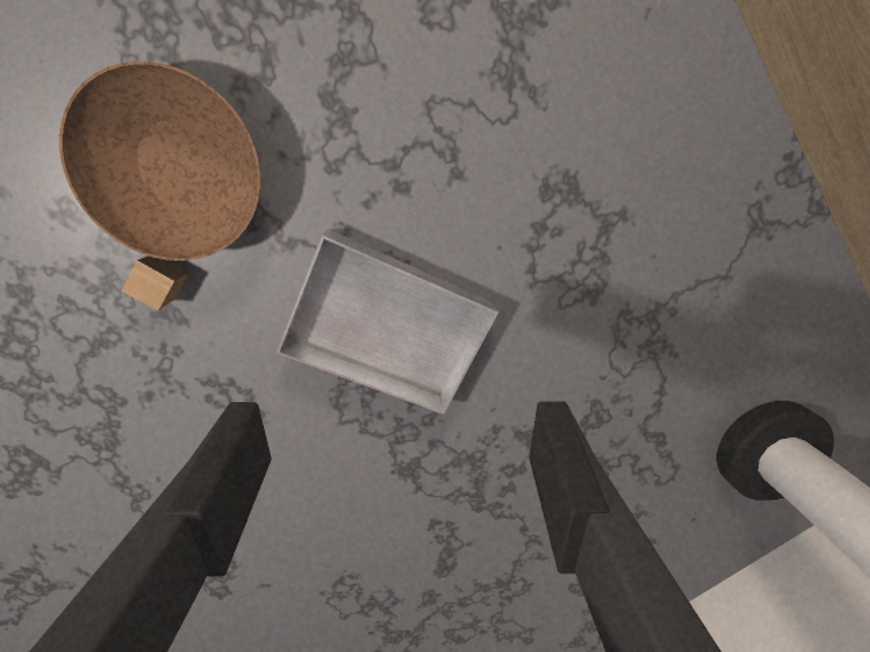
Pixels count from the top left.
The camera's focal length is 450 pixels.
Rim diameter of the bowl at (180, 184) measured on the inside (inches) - 3.9 inches
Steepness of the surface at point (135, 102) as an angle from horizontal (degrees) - 43°
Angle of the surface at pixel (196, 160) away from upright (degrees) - 90°
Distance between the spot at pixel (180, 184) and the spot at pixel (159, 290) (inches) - 2.6 inches
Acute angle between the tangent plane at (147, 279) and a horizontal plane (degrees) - 0°
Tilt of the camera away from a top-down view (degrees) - 21°
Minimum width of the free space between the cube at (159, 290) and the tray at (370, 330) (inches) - 2.8 inches
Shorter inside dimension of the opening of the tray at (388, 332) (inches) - 3.2 inches
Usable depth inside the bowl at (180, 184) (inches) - 1.1 inches
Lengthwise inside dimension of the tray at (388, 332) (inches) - 4.7 inches
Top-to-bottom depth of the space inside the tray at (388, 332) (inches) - 0.9 inches
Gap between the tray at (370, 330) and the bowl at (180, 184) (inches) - 1.5 inches
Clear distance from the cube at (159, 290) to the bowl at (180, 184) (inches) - 0.4 inches
